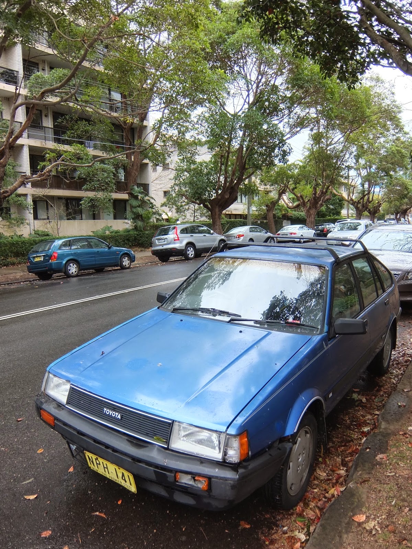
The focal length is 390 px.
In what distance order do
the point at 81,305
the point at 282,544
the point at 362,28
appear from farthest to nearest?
the point at 81,305 > the point at 362,28 > the point at 282,544

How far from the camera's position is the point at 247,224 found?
1454 inches

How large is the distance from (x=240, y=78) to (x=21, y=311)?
16.9m

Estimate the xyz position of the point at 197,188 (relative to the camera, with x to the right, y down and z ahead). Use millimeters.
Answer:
(-514, -5048, 23016)

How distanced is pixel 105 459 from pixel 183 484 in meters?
0.55

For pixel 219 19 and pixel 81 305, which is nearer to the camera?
pixel 81 305

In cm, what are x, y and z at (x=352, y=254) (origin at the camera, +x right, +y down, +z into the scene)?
(152, -21, 408)

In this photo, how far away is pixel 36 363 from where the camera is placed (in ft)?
17.2

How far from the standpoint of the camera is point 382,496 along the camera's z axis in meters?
2.68

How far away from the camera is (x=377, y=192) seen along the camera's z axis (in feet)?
194

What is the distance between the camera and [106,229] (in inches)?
1017

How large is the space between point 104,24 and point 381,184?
3684cm

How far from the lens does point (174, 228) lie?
19109 millimetres

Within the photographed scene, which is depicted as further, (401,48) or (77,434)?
(401,48)

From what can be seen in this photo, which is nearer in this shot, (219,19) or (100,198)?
(219,19)

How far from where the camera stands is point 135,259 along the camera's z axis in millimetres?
20094

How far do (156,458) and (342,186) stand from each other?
72.4 meters

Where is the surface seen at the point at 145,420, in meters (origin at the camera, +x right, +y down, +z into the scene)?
(-0.35, 0.84, 2.25)

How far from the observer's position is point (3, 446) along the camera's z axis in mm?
3307

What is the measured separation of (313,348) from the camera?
2.80 meters

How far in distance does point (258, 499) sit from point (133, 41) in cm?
1487

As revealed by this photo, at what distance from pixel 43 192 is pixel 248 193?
13415 millimetres

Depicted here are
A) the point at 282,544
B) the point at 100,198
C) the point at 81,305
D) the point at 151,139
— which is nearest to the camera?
the point at 282,544
